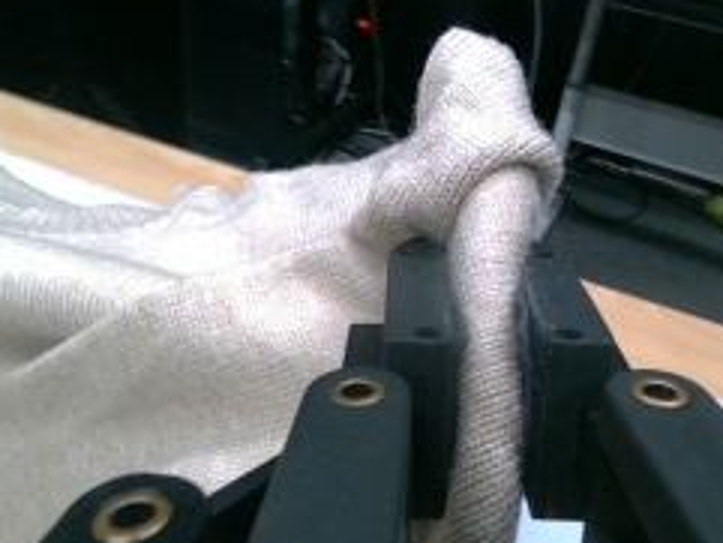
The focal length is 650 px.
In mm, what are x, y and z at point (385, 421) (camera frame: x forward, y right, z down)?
(68, 3, 16)

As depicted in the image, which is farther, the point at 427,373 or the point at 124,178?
the point at 124,178

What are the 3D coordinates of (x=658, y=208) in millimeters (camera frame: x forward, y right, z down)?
(1824, 864, -183)

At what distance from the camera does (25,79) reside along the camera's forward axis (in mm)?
1568

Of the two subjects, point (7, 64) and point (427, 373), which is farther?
point (7, 64)

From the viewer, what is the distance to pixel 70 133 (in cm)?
56.6

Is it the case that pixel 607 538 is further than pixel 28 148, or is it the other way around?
pixel 28 148

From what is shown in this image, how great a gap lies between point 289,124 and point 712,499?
72.31 inches

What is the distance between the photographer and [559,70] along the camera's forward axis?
153.7 cm

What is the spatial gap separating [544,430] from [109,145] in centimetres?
54.2

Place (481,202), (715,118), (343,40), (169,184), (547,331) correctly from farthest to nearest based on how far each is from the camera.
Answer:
(343,40) > (715,118) > (169,184) > (481,202) > (547,331)

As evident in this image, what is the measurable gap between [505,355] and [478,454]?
0.014m

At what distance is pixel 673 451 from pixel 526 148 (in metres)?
0.062

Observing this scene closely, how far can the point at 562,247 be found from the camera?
1.635m

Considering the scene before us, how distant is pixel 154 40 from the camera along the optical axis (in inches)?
57.62

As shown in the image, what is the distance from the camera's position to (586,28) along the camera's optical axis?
140.5 centimetres

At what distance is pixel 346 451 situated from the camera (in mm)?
63

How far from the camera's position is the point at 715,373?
36.4 centimetres

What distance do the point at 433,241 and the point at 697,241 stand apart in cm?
183.3

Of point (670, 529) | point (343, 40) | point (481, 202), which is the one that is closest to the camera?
point (670, 529)

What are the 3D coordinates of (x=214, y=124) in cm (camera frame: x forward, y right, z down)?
(160.8, -34.9, -35.4)

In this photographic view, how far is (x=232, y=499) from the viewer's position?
69 millimetres

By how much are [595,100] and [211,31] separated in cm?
88.8
